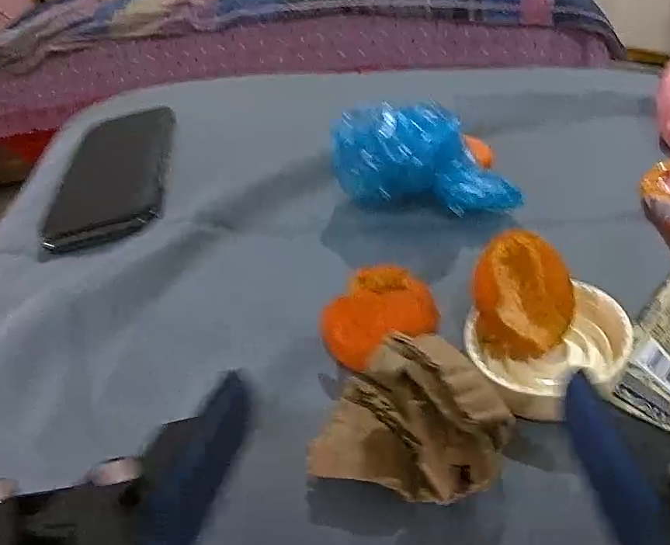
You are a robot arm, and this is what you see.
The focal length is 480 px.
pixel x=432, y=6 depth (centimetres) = 100.5
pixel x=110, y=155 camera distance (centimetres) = 30.6
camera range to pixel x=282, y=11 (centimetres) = 104.0
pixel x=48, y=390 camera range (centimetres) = 17.4
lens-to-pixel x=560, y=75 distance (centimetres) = 38.8
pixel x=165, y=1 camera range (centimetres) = 111.7
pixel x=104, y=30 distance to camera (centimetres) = 107.3
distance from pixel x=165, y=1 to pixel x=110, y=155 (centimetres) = 109.3
